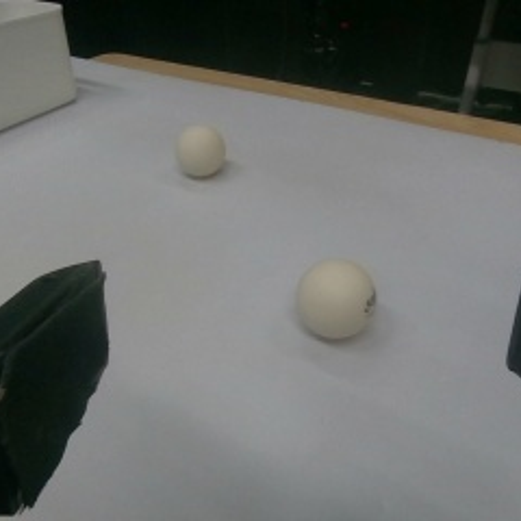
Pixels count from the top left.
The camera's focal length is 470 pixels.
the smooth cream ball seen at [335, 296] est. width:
3.7 cm.
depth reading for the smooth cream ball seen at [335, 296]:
22.4 cm.
